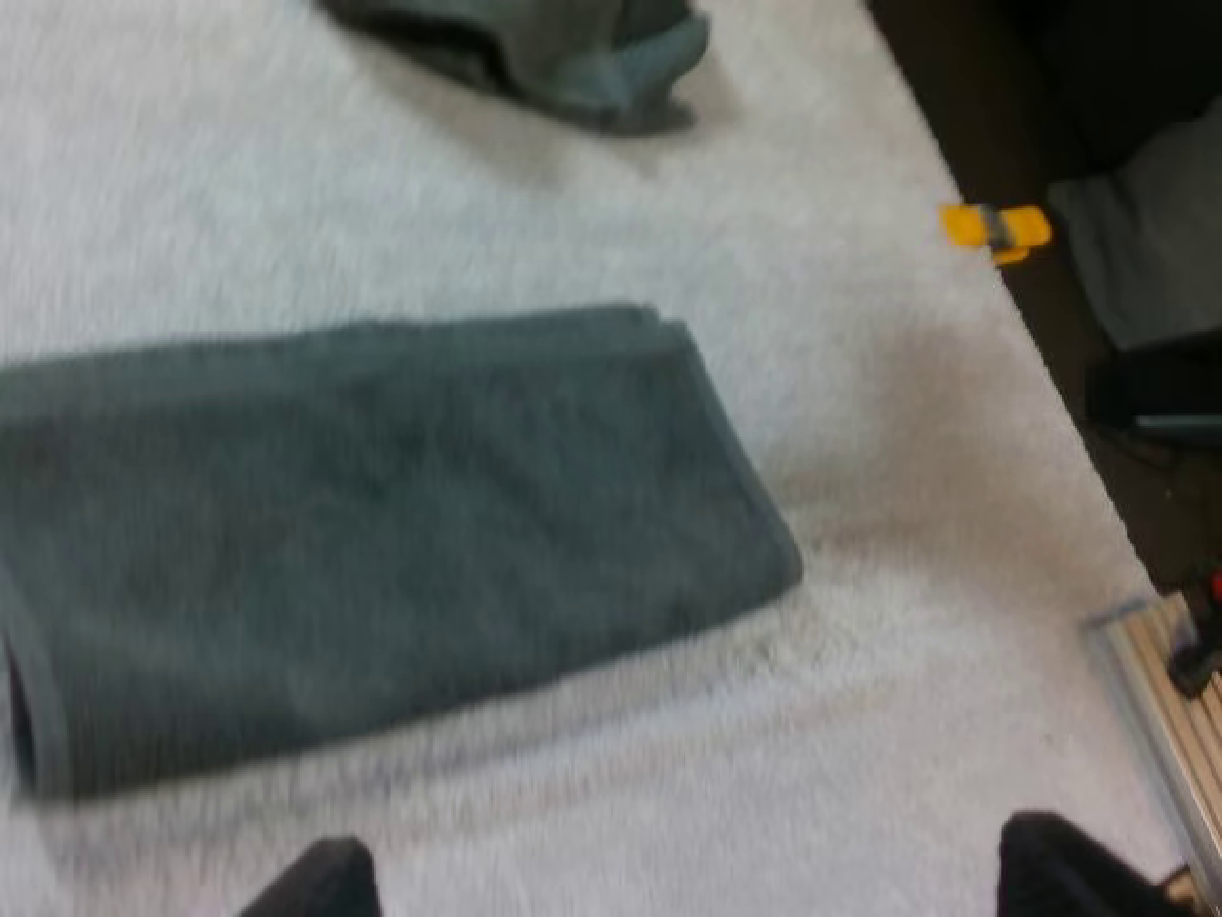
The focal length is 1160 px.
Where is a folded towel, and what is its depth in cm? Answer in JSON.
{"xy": [363, 537], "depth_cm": 31.3}
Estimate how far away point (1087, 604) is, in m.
0.520
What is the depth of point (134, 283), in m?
0.301
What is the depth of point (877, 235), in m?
0.522
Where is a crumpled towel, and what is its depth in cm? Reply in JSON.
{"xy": [533, 48], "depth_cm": 39.3}
